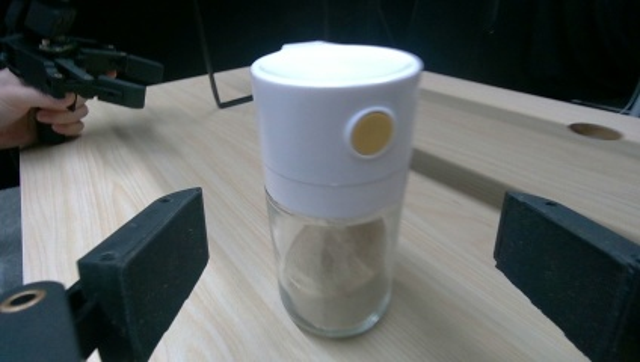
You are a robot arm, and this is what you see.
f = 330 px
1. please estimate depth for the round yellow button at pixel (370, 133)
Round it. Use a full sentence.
In this image, the depth of the round yellow button at pixel (370, 133) is roughly 15cm.
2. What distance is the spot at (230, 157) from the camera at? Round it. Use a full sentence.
The spot at (230, 157) is at a depth of 42cm.
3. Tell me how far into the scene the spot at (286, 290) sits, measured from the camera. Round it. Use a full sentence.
The spot at (286, 290) sits 21cm from the camera.
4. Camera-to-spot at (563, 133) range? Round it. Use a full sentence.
Seen from the camera, the spot at (563, 133) lies at a depth of 47cm.
